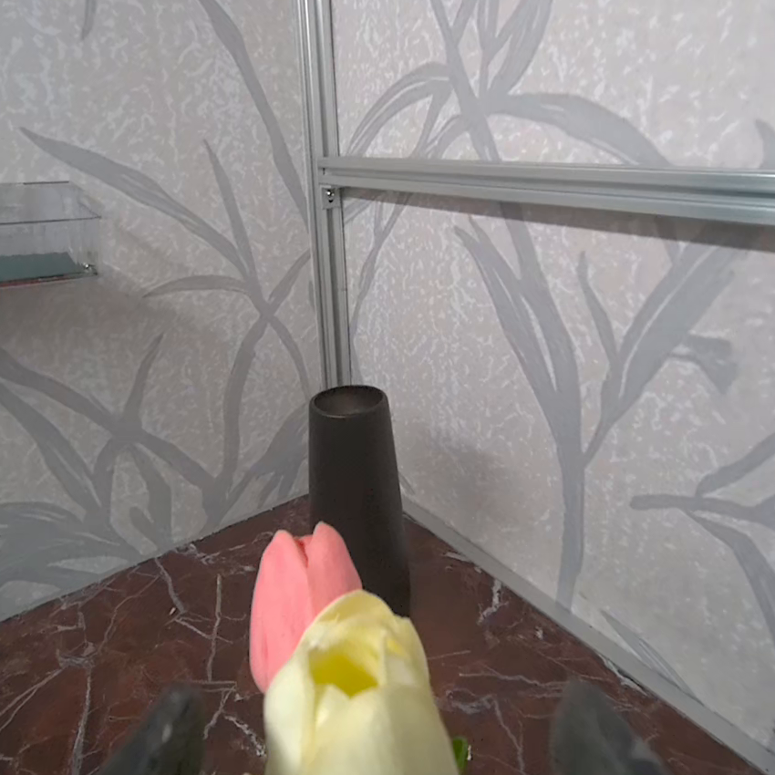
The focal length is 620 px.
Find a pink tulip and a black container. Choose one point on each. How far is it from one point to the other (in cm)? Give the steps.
Pink tulip: pixel (306, 574), depth ≈ 17.5 cm
Black container: pixel (355, 480), depth ≈ 54.7 cm
Difference across the image ≈ 4.2 cm
Depth difference = 54.7 - 17.5 = 37.2 cm
Distance = sqrt(difference across the image^2 + depth difference^2) = sqrt(4.2^2 + 37.2^2) = 37.4 cm
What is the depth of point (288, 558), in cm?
17.9
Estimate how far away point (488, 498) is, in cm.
70.6
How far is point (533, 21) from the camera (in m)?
0.527
